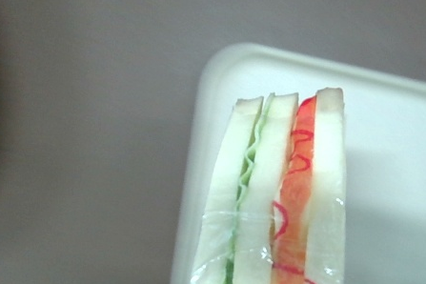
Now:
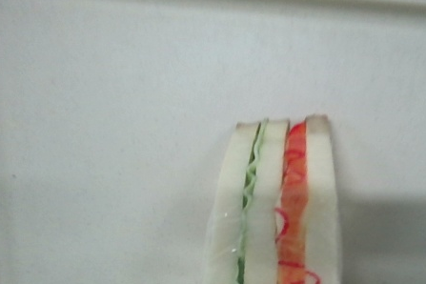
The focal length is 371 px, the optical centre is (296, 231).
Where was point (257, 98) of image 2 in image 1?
[414, 157]
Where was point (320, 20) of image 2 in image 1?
out of view
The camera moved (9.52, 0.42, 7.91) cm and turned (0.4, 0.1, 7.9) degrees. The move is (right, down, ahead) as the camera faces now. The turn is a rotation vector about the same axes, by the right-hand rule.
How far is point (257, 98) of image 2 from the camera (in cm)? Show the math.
Match in image 1: (414, 157)
Lens distortion: small
Without the rotation = (414, 157) rotated by (-0.4, -0.1, -7.9) degrees = (402, 144)
Shift in x = 402 - 257 = 145 px
Pixels from centre = 402 - 296 = 106 px
Depth = (focal length · move right - pixels from centre · move ahead) / shift = (371 · 9.52 - 106 · 7.91) / 145 = (3531.92 - 838.46) / 145 = 2693.46 / 145 = 18.6 cm
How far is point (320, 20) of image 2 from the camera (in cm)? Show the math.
Match in image 1: out of view, so can't triangulate
Estimated depth ≈ 17.6 cm
